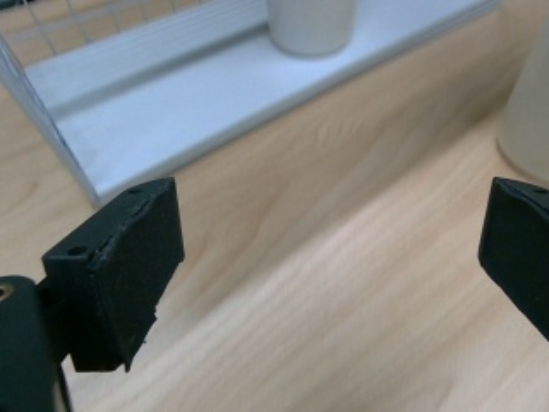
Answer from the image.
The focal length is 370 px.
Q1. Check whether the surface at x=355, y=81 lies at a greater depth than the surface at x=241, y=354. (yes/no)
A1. yes

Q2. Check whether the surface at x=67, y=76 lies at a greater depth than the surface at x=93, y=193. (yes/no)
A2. yes

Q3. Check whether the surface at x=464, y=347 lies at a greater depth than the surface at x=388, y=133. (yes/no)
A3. no

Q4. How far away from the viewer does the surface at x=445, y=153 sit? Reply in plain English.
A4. About 23.9 centimeters from the camera.

